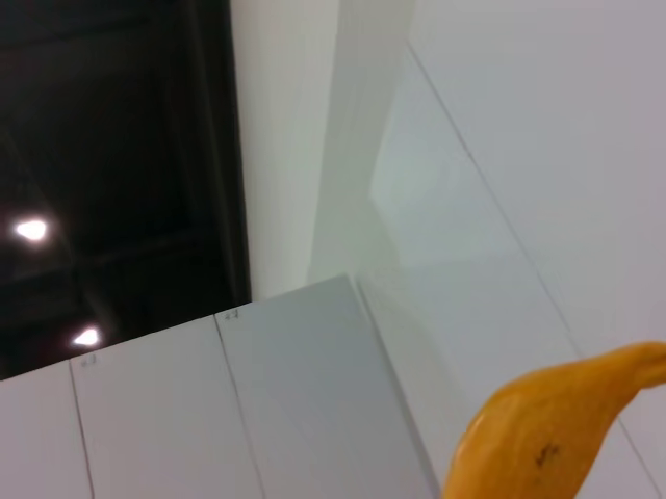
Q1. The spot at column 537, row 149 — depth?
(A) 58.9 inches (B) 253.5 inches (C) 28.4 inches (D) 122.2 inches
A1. (C) 28.4 inches

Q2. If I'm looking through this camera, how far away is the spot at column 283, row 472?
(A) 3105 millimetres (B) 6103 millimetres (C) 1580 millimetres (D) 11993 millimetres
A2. (C) 1580 millimetres

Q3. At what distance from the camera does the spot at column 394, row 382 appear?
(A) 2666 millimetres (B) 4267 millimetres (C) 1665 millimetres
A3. (C) 1665 millimetres

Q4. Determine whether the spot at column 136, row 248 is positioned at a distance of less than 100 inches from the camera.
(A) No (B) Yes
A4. (A) No

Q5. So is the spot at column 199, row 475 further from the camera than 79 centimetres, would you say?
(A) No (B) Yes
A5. (B) Yes

